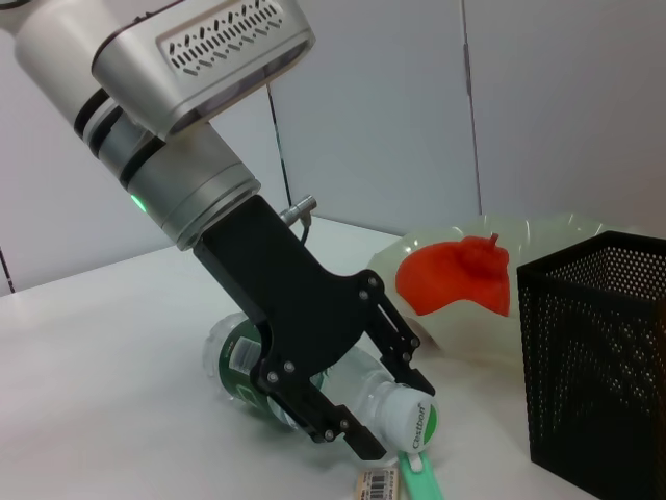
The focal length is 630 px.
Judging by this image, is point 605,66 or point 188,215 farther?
point 605,66

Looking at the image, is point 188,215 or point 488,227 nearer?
point 188,215

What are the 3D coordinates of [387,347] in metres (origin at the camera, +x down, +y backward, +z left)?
(0.051, -0.332, -0.025)

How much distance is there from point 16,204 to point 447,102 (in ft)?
1.765

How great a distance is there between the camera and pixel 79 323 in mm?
644

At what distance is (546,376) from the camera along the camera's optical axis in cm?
30.9

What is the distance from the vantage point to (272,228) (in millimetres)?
289

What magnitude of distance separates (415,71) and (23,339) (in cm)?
48.1

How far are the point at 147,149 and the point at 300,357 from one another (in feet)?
0.379

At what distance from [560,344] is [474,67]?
0.377 metres

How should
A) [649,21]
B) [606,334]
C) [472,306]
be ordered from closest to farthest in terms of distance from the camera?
[606,334] → [472,306] → [649,21]

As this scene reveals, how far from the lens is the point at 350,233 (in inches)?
32.05

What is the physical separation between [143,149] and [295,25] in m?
0.087

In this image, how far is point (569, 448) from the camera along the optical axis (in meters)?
0.310

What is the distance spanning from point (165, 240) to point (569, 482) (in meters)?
0.695

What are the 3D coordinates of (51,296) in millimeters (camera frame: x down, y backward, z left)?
(53, -743, 337)

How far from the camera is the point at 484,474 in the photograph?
0.333 meters

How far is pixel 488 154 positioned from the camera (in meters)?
0.617

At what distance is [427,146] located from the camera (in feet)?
2.254

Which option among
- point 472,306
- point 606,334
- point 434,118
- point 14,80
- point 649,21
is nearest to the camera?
point 606,334

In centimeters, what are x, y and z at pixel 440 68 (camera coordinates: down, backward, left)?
(-18.4, -63.8, -10.1)

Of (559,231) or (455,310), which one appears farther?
(559,231)

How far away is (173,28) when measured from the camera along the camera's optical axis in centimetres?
24.3
